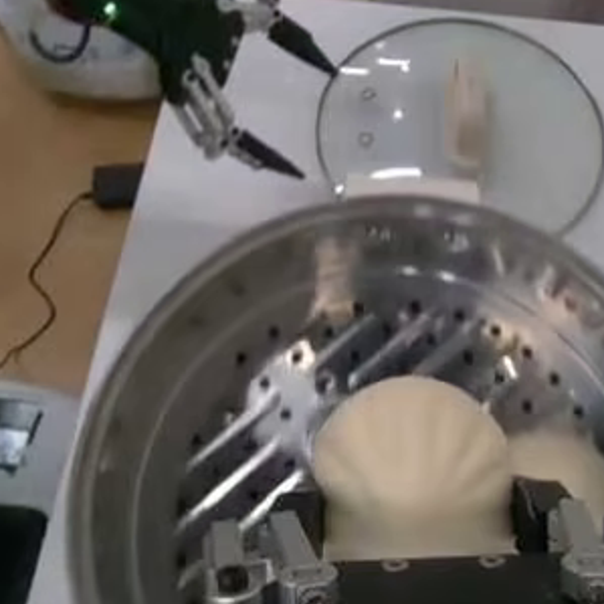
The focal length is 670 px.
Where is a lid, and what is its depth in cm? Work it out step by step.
Pixel: (386, 140)
Opposite edges: (326, 90), (602, 143)
Size in the image = √((602 - 326)² + (143 - 90)²) = 281 px
Real size ≈ 27.3 cm
Distance from the camera = focal length · real size / size in the image = 670 · 27.3 / 281 = 65.1 cm
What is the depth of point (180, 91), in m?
0.45
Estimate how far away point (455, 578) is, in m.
0.15
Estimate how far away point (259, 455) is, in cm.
37.7
